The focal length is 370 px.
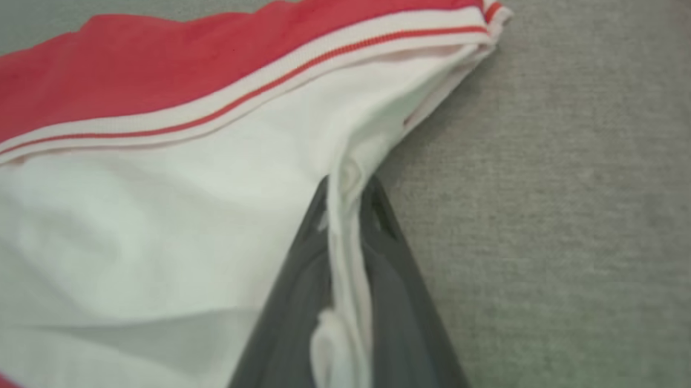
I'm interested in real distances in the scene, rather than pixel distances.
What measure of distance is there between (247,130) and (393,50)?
5.2 centimetres

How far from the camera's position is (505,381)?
7.9 centimetres

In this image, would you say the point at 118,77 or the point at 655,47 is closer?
the point at 655,47

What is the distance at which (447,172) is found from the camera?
0.103 m

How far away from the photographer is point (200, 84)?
0.422ft

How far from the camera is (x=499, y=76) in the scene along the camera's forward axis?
4.55 inches

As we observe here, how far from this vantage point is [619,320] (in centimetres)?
7.9

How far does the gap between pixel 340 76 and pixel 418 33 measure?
0.087 feet

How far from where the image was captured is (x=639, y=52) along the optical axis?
0.108m

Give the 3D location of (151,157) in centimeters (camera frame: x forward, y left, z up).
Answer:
(12.0, 6.4, 1.2)

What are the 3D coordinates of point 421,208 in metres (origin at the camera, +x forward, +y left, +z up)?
(0.100, -0.021, -0.004)

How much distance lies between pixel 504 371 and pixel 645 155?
6.8 centimetres

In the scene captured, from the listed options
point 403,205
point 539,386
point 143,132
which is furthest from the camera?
point 143,132

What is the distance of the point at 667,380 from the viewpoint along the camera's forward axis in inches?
2.85

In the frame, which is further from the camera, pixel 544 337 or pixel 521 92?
pixel 521 92

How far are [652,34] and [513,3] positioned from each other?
1.87 inches

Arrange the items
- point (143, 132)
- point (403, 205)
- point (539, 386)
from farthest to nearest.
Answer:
1. point (143, 132)
2. point (403, 205)
3. point (539, 386)

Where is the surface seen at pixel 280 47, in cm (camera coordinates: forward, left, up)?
(12.2, 2.3, 5.0)

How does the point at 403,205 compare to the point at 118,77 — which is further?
the point at 118,77

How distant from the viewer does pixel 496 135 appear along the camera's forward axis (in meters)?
0.105

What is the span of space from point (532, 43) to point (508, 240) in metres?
0.074

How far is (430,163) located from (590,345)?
0.188 feet

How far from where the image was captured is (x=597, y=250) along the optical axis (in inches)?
3.37
